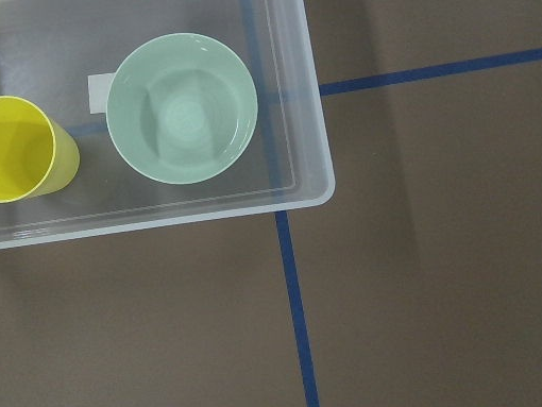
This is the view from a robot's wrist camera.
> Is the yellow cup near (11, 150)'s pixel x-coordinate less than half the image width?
Yes.
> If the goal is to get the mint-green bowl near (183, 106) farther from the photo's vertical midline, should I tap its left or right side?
Right.
